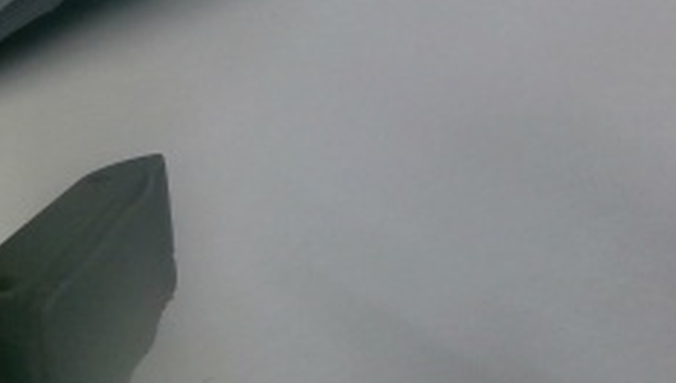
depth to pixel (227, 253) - 0.174 metres.
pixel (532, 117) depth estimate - 0.187 metres.
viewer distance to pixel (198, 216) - 0.183 metres.
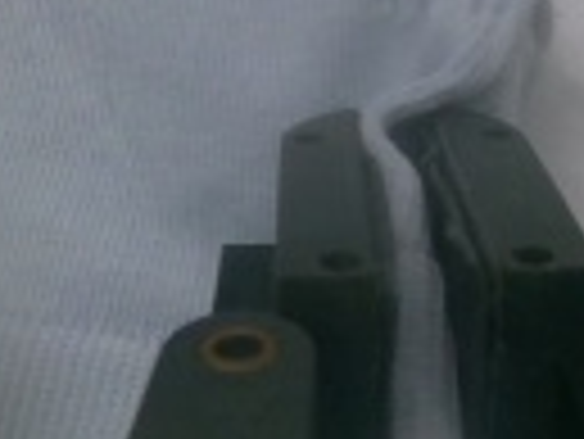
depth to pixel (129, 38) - 0.109 metres.
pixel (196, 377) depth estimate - 0.067 metres.
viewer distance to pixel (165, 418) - 0.064 metres.
